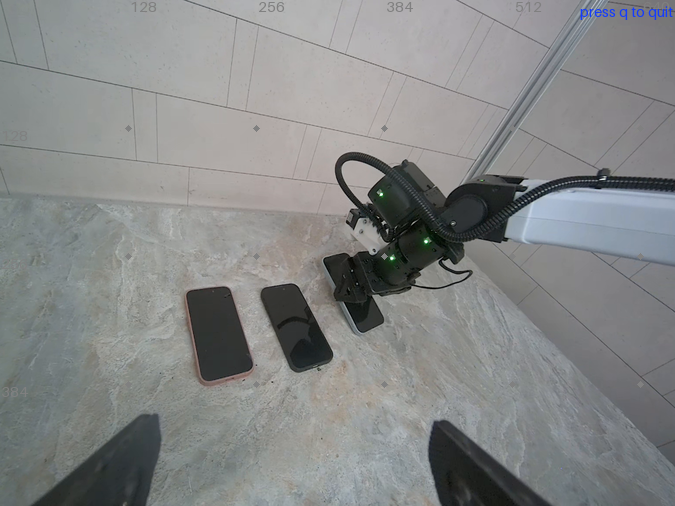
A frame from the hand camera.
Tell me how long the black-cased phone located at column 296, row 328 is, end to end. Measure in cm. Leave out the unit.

14.8

